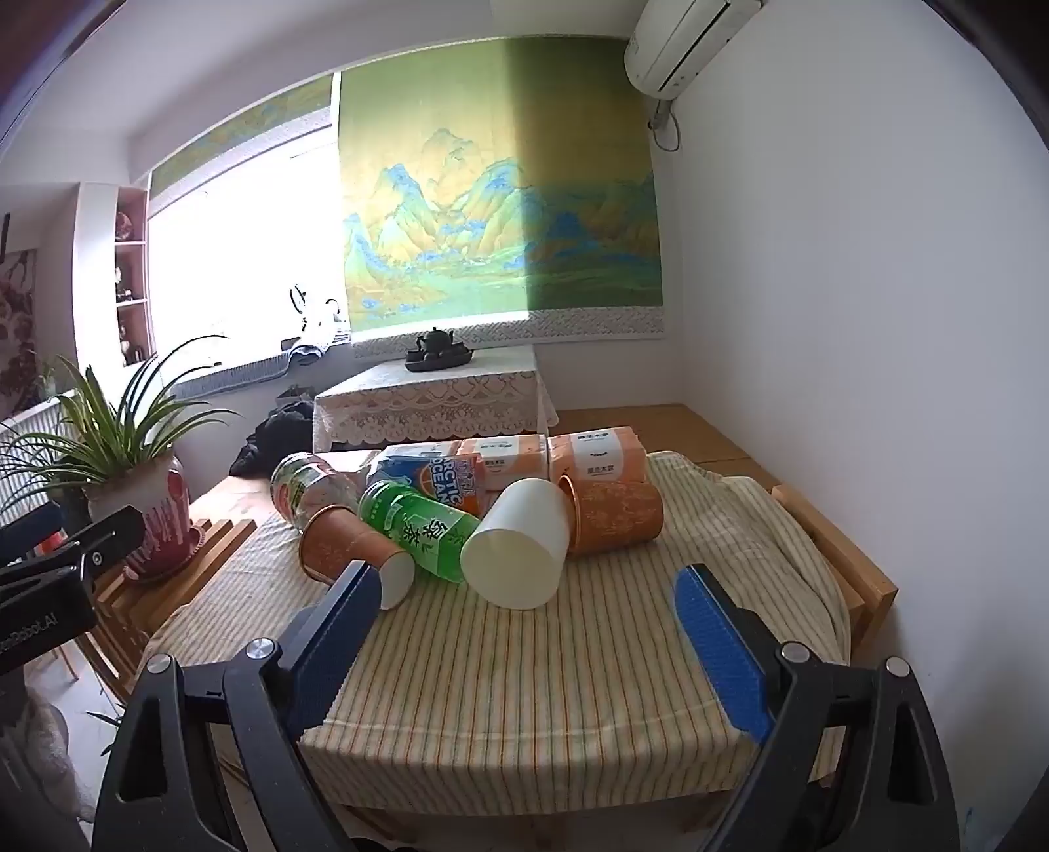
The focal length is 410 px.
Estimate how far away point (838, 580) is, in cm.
28.3
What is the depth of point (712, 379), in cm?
150.8
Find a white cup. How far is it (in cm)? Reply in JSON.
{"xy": [511, 560], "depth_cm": 27.6}
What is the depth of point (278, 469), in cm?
39.8
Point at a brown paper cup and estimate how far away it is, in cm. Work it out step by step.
Position in the image: (613, 513)
Edges: (609, 482), (619, 547)
Size in pixels = sqrt((619 - 609)^2 + (547 - 482)^2) = 66 px
Real size: about 5.7 cm
Distance = focal length * real size / size in pixels = 410 * 5.7 / 66 = 35.4 cm
